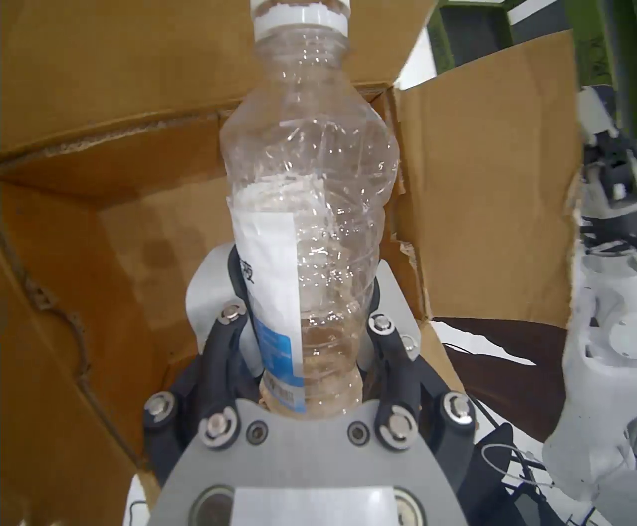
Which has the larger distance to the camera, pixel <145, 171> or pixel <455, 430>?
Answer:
pixel <145, 171>
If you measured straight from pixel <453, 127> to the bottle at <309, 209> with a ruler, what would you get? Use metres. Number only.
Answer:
0.191
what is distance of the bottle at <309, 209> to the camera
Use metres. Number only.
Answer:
0.073
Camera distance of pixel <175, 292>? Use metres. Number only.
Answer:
0.303
